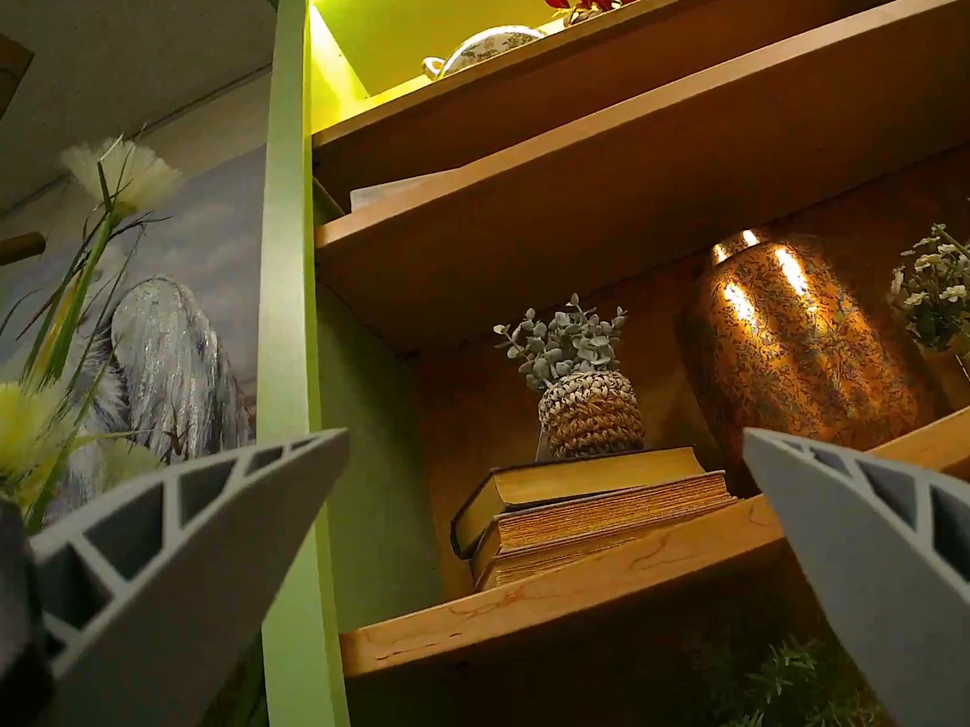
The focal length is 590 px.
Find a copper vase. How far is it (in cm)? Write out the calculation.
Location: (794, 347)
Endpoints: (709, 424), (859, 303)
Span in the image = sqrt((859 - 709)**2 + (424 - 303)**2) = 193 px
Actual span ~ 17.7 cm
Distance = focal length * actual span / span in the image = 590 * 17.7 / 193 = 54.1 cm
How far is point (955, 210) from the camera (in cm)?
70.9
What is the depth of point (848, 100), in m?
0.625
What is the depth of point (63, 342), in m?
0.520
